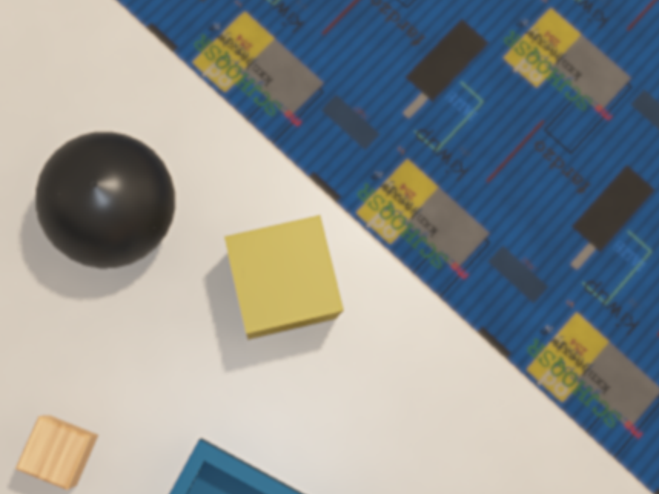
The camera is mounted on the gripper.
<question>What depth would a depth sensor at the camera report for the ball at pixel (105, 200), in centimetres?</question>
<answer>41.2 cm or so.</answer>
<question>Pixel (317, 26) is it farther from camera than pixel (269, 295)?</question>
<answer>Yes.</answer>
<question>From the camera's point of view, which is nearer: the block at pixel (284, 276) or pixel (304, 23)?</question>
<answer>That would be the block at pixel (284, 276).</answer>
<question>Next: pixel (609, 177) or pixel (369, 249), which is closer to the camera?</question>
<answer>It's pixel (369, 249).</answer>
